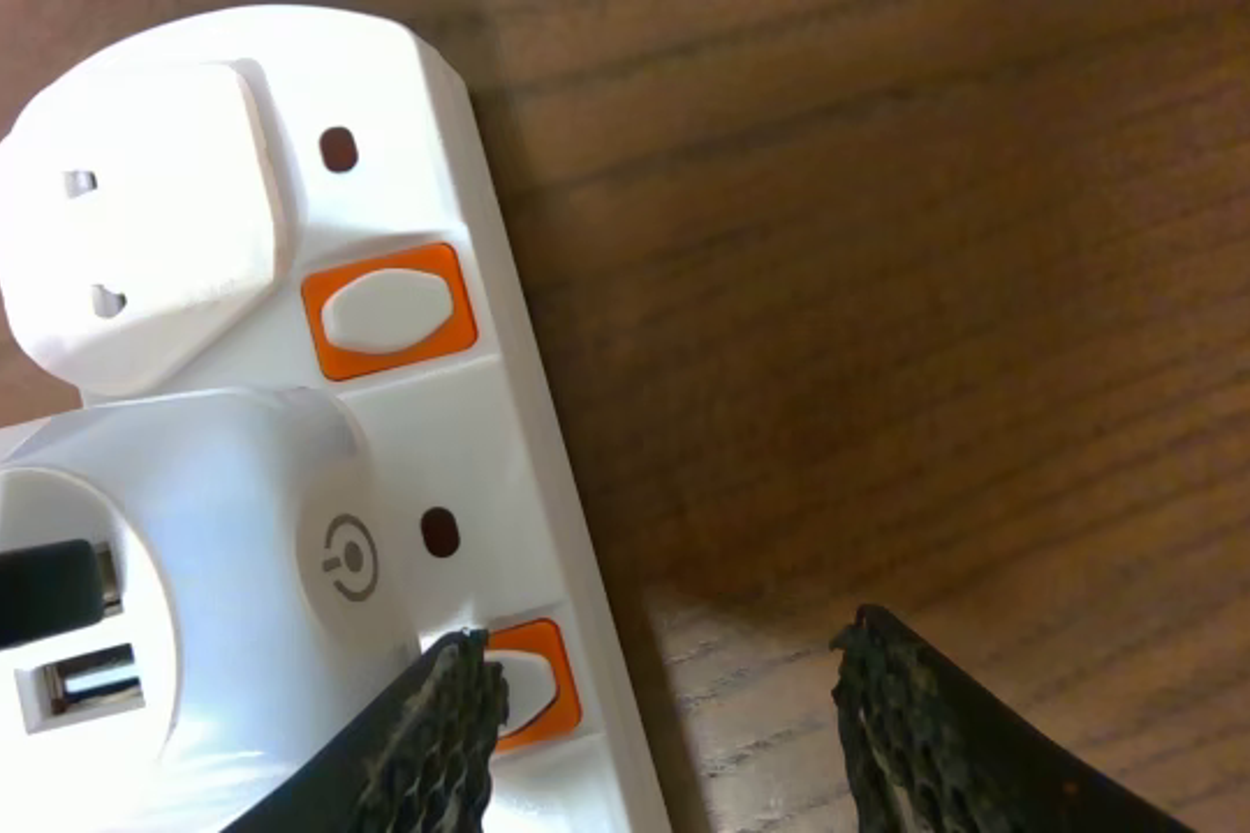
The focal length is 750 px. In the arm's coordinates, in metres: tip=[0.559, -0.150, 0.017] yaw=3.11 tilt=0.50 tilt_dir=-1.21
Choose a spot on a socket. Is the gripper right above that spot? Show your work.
Socket: at (251, 463)
Going straight down, the gripper lands at: (668, 635)
Gap right in the picture ≈ -0.034 m
Gap up in the picture ≈ 0.028 m
Picture right, in the arm's axes = (cos(yaw), sin(yaw)) = (cos(3.11), sin(3.11)) = (-1.000, 0.032)
Picture up, in the arm's axes = (-sin(yaw), cos(yaw)) = (-0.032, -1.000)
Move = gap right * picture right + gap up * picture up = -0.034 * (-1.000, 0.032) + 0.028 * (-0.032, -1.000) = (0.033, -0.029) m
Goal = tip + move = (0.559, -0.150) + (0.033, -0.029) = (0.592, -0.179) m
Length of the move = sqrt(0.033^2 + (-0.029)^2) = 0.044 m
Lined up (within 0.02 m)? 0.044 >= 0.02, so no
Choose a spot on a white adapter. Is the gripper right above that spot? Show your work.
White adapter: at (116, 549)
Going straight down, the gripper lands at: (668, 635)
Gap right in the picture ≈ -0.044 m
Gap up in the picture ≈ 0.021 m
Picture right, in the arm's axes = (cos(yaw), sin(yaw)) = (cos(3.11), sin(3.11)) = (-1.000, 0.032)
Picture up, in the arm's axes = (-sin(yaw), cos(yaw)) = (-0.032, -1.000)
Move = gap right * picture right + gap up * picture up = -0.044 * (-1.000, 0.032) + 0.021 * (-0.032, -1.000) = (0.043, -0.022) m
Goal = tip + move = (0.559, -0.150) + (0.043, -0.022) = (0.602, -0.172) m
Length of the move = sqrt(0.043^2 + (-0.022)^2) = 0.048 m
Lined up (within 0.02 m)? 0.048 >= 0.02, so no
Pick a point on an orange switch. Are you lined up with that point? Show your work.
Orange switch: at (533, 681)
Going straight down, the gripper lands at: (668, 635)
Gap right in the picture ≈ -0.015 m
Gap up in the picture ≈ -0.002 m
Picture right, in the arm's axes = (cos(yaw), sin(yaw)) = (cos(3.11), sin(3.11)) = (-1.000, 0.032)
Picture up, in the arm's axes = (-sin(yaw), cos(yaw)) = (-0.032, -1.000)
Move = gap right * picture right + gap up * picture up = -0.015 * (-1.000, 0.032) + (-0.002) * (-0.032, -1.000) = (0.015, 0.002) m
Goal = tip + move = (0.559, -0.150) + (0.015, 0.002) = (0.574, -0.148) m
Length of the move = sqrt(0.015^2 + 0.002^2) = 0.015 m
Lined up (within 0.02 m)? 0.015 < 0.02, so yes
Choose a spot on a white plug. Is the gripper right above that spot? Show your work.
White plug: at (135, 220)
Going straight down, the gripper lands at: (668, 635)
Gap right in the picture ≈ -0.071 m
Gap up in the picture ≈ 0.061 m
Picture right, in the arm's axes = (cos(yaw), sin(yaw)) = (cos(3.11), sin(3.11)) = (-1.000, 0.032)
Picture up, in the arm's axes = (-sin(yaw), cos(yaw)) = (-0.032, -1.000)
Move = gap right * picture right + gap up * picture up = -0.071 * (-1.000, 0.032) + 0.061 * (-0.032, -1.000) = (0.069, -0.063) m
Goal = tip + move = (0.559, -0.150) + (0.069, -0.063) = (0.628, -0.213) m
Length of the move = sqrt(0.069^2 + (-0.063)^2) = 0.093 m
Lined up (within 0.02 m)? 0.093 >= 0.02, so no
